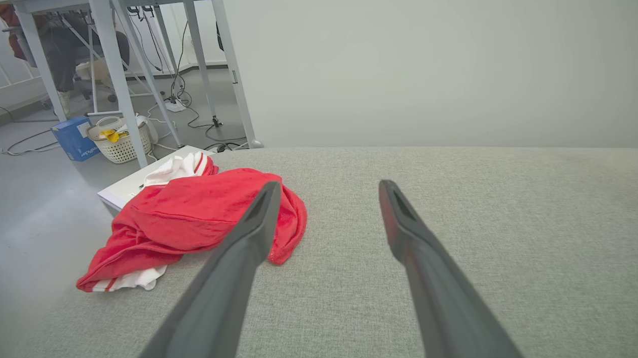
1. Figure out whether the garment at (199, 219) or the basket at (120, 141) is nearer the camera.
Between the basket at (120, 141) and the garment at (199, 219), the one closer to the camera is the garment.
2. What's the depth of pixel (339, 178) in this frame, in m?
The camera sees pixel (339, 178) at a depth of 0.350 m.
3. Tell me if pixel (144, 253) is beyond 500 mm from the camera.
no
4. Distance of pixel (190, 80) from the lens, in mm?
From where the picture was taken, pixel (190, 80) is about 2193 mm away.
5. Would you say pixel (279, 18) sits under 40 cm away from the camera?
no
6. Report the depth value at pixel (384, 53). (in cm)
Pixel (384, 53) sits 51.9 cm from the camera.
